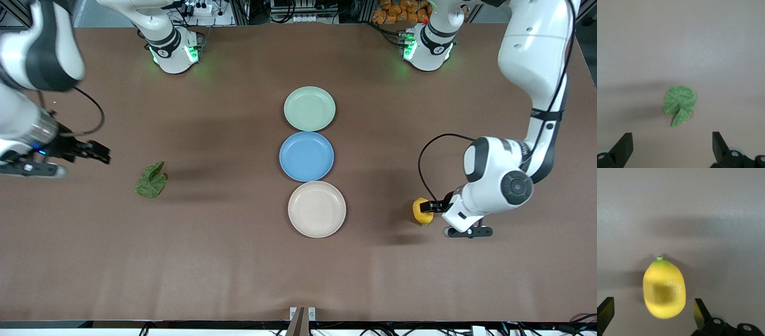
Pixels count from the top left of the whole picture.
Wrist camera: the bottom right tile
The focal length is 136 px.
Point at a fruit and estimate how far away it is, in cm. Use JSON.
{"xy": [664, 289], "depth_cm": 18.2}
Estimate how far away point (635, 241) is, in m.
0.22
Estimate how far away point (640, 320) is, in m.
0.25
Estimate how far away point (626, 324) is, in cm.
24.9
